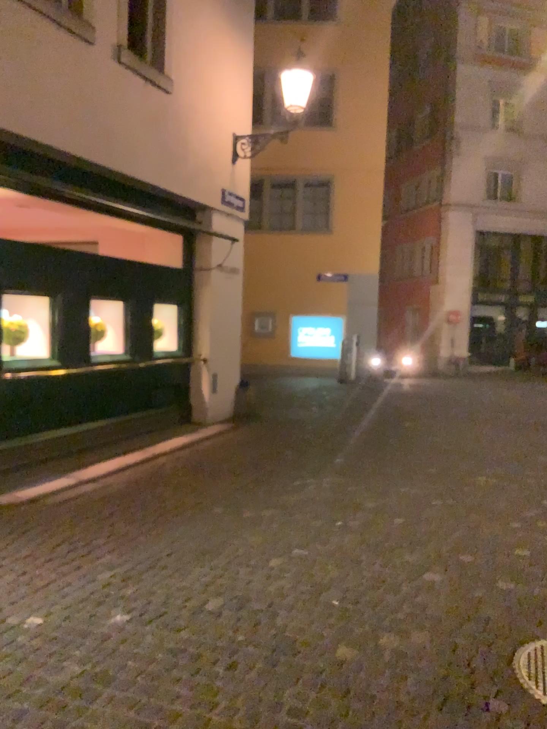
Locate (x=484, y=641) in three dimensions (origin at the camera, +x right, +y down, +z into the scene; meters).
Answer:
(1.02, 1.37, 2.97)

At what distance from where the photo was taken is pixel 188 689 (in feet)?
8.29

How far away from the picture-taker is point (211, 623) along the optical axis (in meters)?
3.07

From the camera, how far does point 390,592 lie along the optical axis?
344cm

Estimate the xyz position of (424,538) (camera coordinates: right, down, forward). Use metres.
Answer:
(1.06, 1.27, 4.28)

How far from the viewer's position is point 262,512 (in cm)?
487

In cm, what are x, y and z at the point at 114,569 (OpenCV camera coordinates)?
(-97, 130, 376)

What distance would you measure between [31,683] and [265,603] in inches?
47.1

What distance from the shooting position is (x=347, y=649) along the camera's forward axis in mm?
2844

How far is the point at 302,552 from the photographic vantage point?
4.02 meters

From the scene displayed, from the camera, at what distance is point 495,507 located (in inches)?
194

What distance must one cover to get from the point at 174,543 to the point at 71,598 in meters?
0.93

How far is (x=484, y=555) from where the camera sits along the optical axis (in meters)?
4.00

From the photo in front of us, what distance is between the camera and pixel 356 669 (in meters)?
2.69
